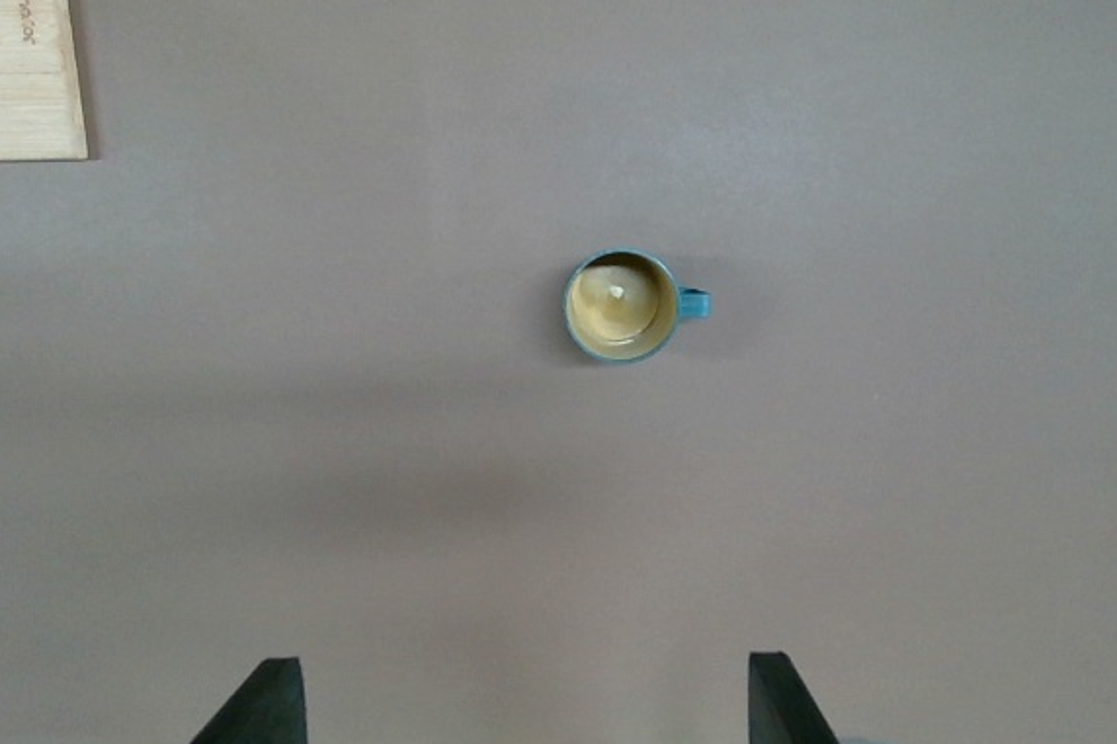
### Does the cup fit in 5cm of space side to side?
No

